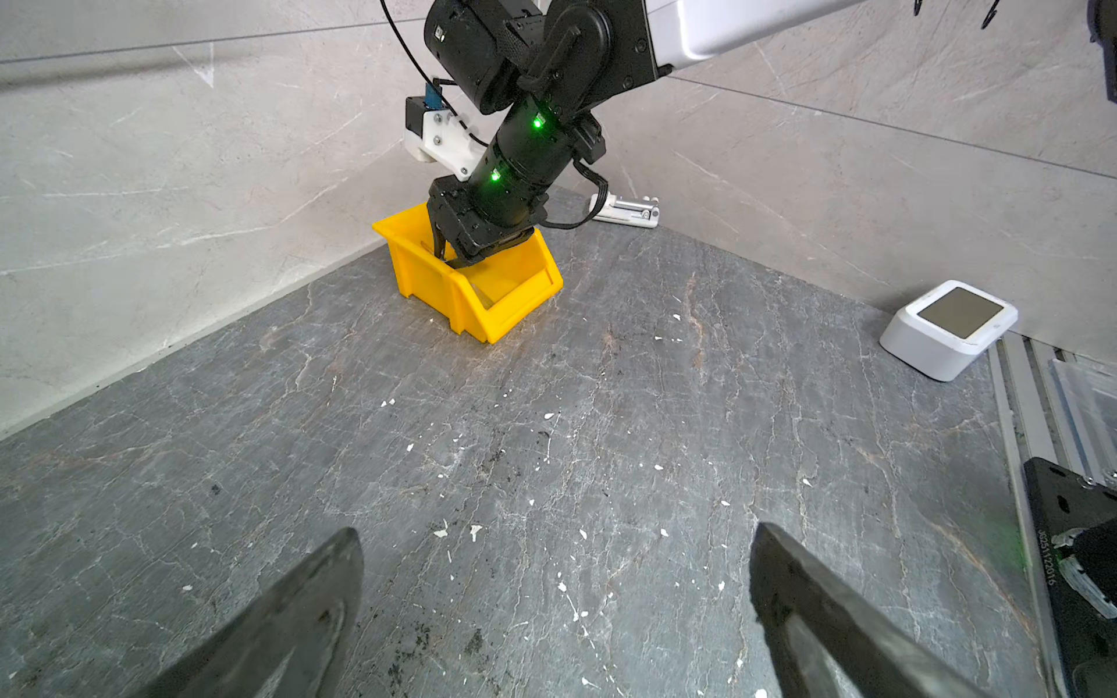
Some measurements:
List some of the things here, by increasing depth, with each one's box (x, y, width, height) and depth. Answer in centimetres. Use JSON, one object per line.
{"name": "white plastic device", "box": [880, 280, 138, 102], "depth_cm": 41.5}
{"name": "white plastic device", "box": [589, 193, 71, 35], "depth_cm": 63.4}

